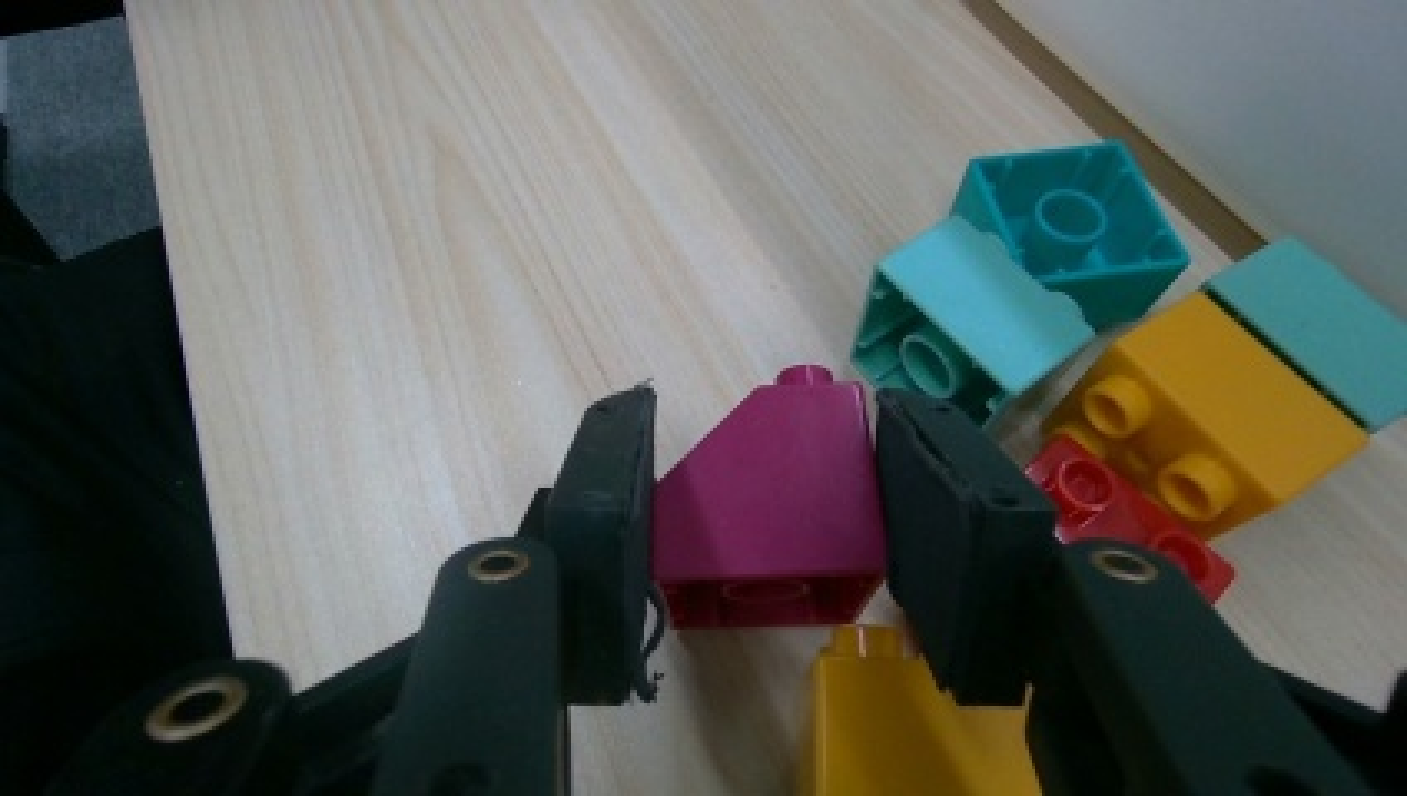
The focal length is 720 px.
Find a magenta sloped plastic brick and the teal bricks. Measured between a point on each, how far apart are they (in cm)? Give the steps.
Magenta sloped plastic brick: pixel (768, 499), depth ≈ 9.7 cm
Teal bricks: pixel (993, 276), depth ≈ 11.7 cm
Difference in the image plane ≈ 5.1 cm
Depth difference = 11.7 - 9.7 = 2.0 cm
Distance = sqrt(difference in the image plane^2 + depth difference^2) = sqrt(5.1^2 + 2.0^2) = 5.5 cm
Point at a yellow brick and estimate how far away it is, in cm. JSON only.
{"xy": [1202, 406], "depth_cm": 10.5}
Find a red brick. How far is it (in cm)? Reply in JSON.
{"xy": [1129, 505], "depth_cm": 11.1}
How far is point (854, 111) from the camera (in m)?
0.182
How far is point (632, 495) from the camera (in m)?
0.076
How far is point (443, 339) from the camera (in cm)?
15.3
